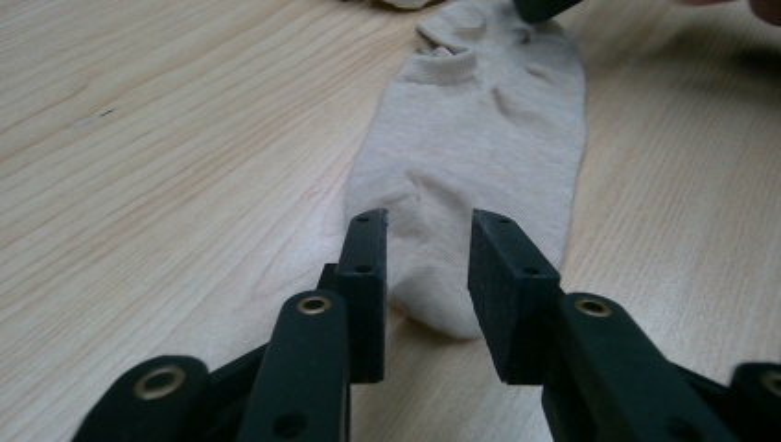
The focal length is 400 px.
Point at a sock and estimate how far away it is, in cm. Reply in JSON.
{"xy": [476, 139], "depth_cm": 16.2}
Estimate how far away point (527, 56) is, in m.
0.194
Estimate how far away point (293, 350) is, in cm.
5.9
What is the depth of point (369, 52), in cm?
19.5
